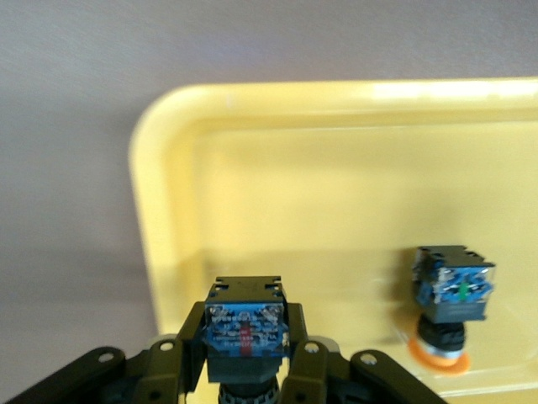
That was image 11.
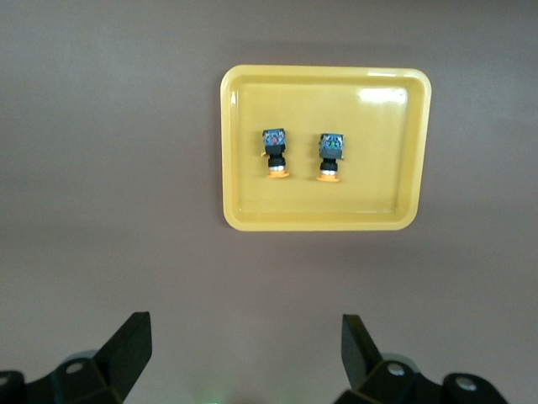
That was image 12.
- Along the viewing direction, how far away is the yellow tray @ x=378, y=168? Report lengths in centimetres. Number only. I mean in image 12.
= 56.8
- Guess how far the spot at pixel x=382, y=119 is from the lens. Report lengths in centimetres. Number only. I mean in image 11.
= 17.9
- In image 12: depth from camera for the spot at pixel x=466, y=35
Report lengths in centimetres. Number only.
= 52.1
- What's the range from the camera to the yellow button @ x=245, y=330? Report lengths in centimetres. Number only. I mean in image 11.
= 13.4
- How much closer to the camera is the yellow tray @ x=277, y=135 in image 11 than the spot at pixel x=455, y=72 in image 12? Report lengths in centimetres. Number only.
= 35.2
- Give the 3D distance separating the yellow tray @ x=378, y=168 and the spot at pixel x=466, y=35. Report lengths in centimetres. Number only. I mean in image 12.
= 25.1
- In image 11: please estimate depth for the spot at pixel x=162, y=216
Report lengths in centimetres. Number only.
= 16.6
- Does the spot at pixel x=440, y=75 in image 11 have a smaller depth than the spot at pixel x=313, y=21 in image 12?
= Yep
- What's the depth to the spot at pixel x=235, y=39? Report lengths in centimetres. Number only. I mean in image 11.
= 16.4
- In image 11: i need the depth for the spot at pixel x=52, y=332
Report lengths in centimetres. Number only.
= 20.9
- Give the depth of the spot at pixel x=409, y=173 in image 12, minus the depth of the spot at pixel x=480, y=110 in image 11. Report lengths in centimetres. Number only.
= 38.9
